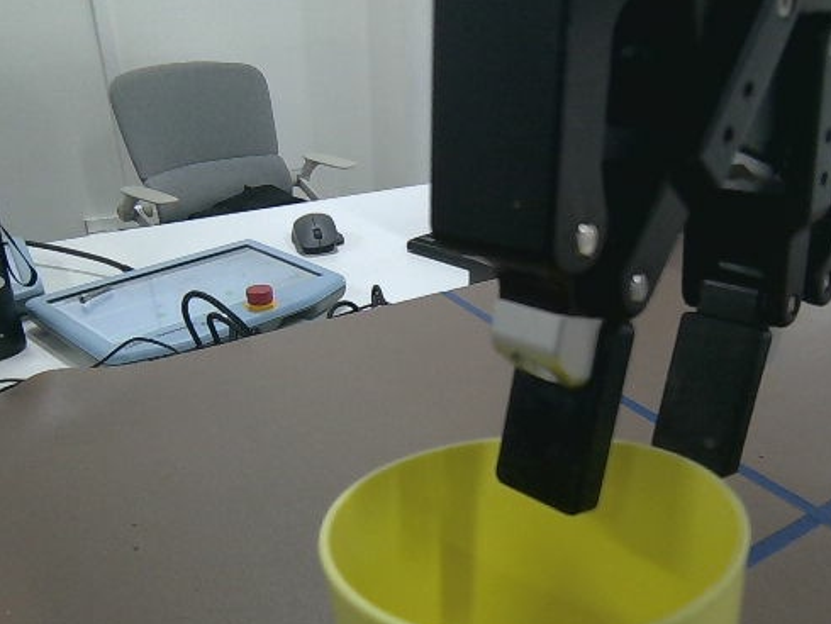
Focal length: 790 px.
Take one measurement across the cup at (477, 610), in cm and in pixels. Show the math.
Real size: about 6.4 cm
Endpoints: (334, 610), (740, 610)
Apparent size = 740 - 334 = 406 px
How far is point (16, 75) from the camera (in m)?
1.944
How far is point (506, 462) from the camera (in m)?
0.155
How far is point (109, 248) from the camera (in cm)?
106.0
